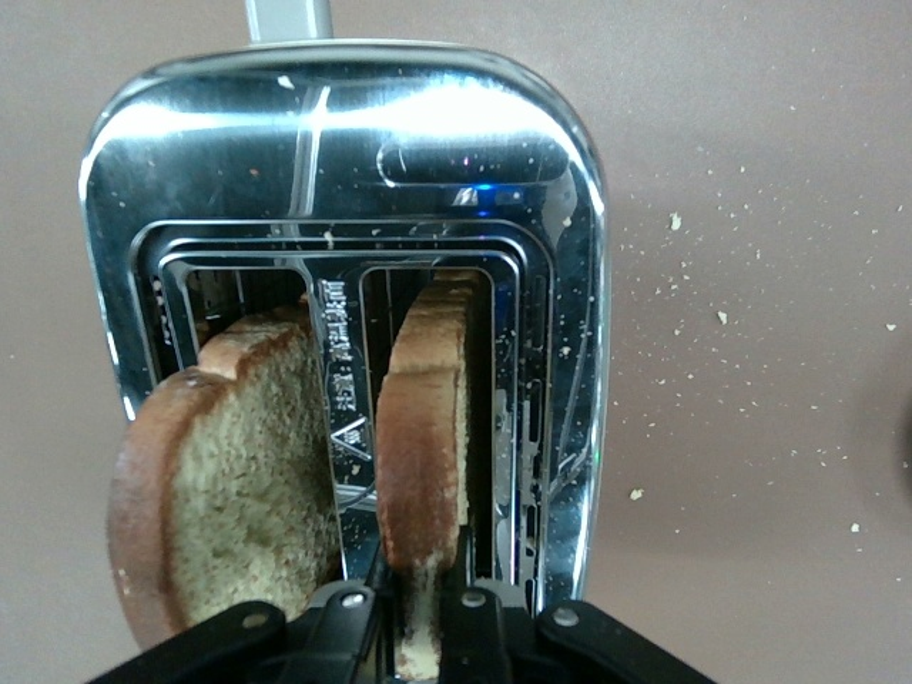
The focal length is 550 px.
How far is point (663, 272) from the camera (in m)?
0.33
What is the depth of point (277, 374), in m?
0.17
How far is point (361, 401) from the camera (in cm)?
16.5
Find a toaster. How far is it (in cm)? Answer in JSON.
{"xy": [328, 171], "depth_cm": 14.0}
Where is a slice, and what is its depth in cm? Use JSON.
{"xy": [223, 519], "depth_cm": 15.3}
